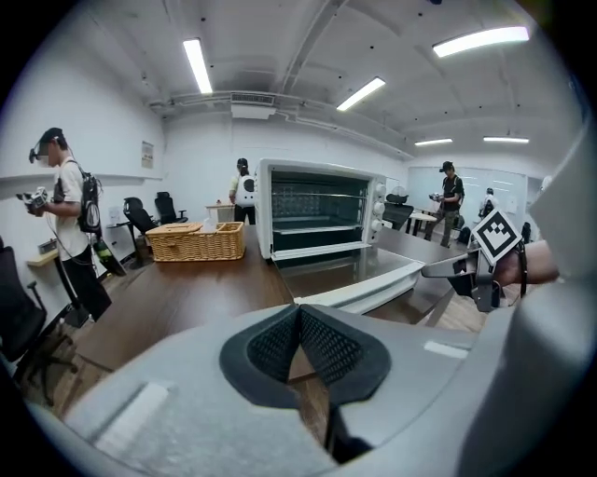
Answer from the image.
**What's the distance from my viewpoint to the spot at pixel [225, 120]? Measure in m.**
2.690 m

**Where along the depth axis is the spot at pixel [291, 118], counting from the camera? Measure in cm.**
292.7 cm

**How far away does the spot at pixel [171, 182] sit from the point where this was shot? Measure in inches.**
106.7 in

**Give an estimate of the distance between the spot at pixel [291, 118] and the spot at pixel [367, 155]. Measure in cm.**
270.0 cm

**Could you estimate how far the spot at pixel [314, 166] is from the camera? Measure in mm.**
335 mm

